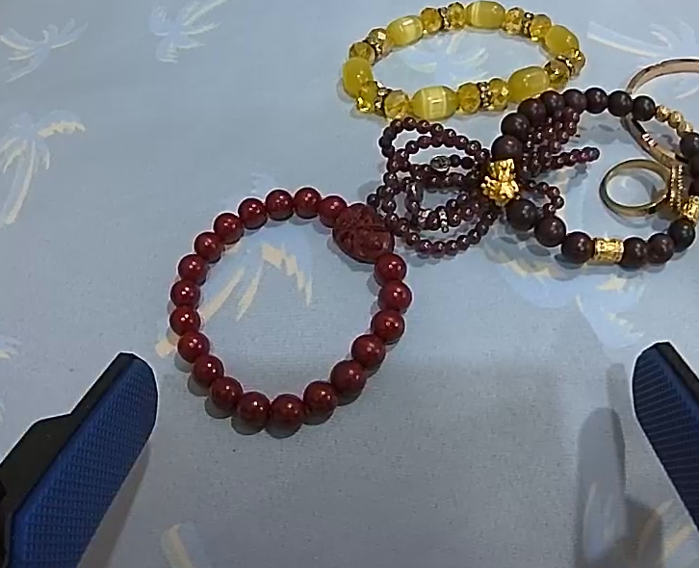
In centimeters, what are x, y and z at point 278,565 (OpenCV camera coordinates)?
(-1.5, 6.0, 11.5)

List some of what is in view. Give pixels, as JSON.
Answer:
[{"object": "yellow glass bead bracelet", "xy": [467, 56]}, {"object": "gold ring", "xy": [631, 192]}, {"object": "dark red bead bracelet", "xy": [290, 306]}, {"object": "purple small-bead strand", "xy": [433, 186]}]

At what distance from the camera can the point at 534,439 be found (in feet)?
0.402

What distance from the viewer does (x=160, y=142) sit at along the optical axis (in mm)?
183

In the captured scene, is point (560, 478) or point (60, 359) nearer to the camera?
point (560, 478)

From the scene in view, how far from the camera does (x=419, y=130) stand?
158 millimetres

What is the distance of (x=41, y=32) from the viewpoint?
23.4 cm

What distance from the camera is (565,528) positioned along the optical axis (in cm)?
11.1

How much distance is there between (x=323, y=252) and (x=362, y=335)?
3.0cm

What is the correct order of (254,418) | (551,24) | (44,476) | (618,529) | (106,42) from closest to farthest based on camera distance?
(44,476) < (618,529) < (254,418) < (551,24) < (106,42)

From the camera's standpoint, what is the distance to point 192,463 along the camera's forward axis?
129 mm

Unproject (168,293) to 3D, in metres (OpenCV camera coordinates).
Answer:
(-0.048, 0.003, 0.153)

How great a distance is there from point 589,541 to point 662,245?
0.248 ft

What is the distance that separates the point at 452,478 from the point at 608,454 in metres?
0.035

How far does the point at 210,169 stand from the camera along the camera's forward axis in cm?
17.4

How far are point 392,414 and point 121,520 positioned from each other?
6.7 centimetres

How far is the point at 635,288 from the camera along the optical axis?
5.40 inches

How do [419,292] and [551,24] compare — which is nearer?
[419,292]
